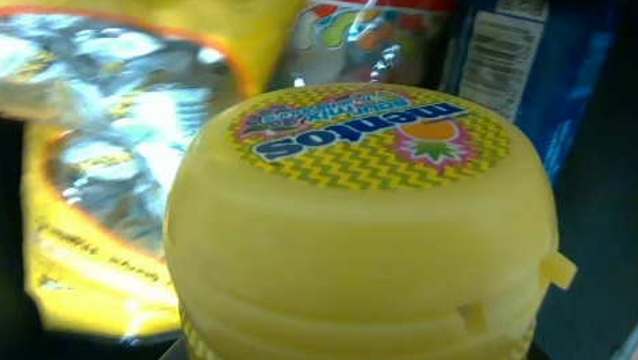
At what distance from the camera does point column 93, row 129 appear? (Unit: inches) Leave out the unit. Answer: 4.3
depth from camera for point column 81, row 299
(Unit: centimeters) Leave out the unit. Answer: 16.0
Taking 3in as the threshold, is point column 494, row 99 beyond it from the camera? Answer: yes
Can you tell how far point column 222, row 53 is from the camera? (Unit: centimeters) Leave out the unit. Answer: 9.0
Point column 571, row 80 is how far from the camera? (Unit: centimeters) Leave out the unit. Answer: 10.6
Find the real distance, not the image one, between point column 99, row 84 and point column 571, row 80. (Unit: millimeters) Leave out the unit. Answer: 112
